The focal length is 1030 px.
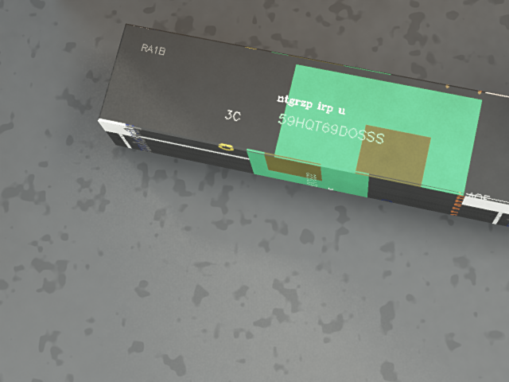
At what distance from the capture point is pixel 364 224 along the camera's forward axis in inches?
17.07

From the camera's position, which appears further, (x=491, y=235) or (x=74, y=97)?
(x=74, y=97)

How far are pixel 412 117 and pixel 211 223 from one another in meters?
0.097

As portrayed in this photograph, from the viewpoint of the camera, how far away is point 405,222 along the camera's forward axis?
43.2 centimetres

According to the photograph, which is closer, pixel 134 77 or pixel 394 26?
pixel 134 77

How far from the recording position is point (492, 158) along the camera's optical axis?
40.0 cm

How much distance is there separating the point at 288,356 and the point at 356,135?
0.313 ft

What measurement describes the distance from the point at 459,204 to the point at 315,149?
62 mm

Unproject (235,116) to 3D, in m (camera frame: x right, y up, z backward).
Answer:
(-0.008, 0.030, -0.413)

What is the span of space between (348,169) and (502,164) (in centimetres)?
5.9

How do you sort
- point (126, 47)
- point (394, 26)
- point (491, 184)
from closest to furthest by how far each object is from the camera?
1. point (491, 184)
2. point (126, 47)
3. point (394, 26)

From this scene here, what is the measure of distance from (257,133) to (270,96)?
0.053 ft

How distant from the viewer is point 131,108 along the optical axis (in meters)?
0.418

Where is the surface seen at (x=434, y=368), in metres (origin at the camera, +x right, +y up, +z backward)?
(0.073, -0.072, -0.416)

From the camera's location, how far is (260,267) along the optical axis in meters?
0.433

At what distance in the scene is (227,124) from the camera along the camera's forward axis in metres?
0.413

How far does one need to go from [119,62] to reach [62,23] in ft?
0.200

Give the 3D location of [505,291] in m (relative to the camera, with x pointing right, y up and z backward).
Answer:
(0.103, -0.041, -0.421)

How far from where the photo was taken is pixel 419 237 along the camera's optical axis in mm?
430

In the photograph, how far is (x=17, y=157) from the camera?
0.455 meters

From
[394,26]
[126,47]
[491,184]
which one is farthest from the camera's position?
[394,26]

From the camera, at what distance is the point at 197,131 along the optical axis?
1.355 ft
